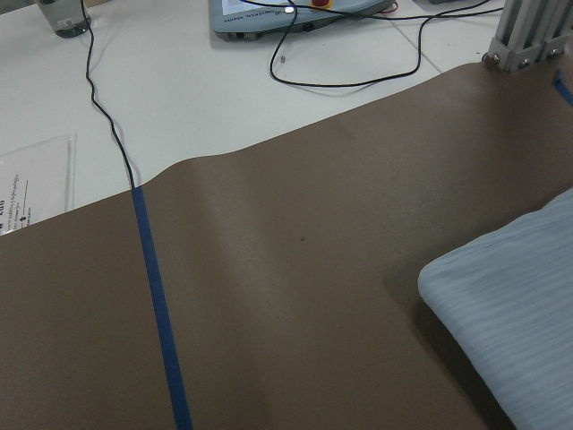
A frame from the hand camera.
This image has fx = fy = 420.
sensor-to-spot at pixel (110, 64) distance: 27 inches
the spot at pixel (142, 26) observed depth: 29 inches
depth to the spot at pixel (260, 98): 23 inches
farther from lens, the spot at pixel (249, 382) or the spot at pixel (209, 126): the spot at pixel (209, 126)
